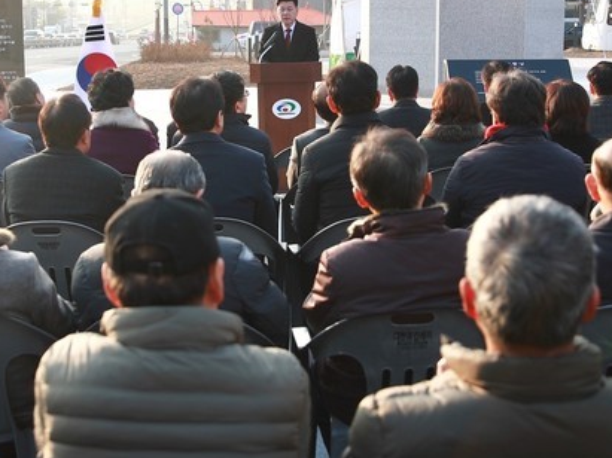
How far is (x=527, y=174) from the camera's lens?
4.10 m

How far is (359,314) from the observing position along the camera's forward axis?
2.80 metres

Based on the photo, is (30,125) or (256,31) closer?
(30,125)

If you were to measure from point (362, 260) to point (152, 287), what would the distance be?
3.46ft

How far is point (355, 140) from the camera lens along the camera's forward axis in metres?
4.61

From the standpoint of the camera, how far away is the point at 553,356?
5.91 ft

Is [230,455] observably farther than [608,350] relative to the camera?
No

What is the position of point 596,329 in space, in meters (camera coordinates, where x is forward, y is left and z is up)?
(2.77, -0.83, -0.28)

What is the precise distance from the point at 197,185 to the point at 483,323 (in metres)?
1.78

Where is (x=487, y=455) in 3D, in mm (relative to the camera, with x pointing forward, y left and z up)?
(1787, -330, -412)

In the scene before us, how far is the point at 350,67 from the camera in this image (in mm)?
5118

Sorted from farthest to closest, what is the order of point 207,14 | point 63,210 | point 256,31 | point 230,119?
point 207,14
point 256,31
point 230,119
point 63,210

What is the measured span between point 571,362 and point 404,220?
3.95ft

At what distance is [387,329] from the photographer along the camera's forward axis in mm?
2785

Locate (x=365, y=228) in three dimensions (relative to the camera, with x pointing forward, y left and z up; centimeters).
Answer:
(303, -19, 0)

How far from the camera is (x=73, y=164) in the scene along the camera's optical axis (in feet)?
13.9

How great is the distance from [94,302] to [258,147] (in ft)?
8.23

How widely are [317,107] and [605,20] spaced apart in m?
32.5

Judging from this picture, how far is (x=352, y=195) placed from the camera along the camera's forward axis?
4.58 meters

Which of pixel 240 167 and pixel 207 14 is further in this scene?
pixel 207 14

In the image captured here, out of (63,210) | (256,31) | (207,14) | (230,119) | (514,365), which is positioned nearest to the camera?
(514,365)

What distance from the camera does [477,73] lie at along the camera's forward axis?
1017 centimetres

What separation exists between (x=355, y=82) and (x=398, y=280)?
2345mm
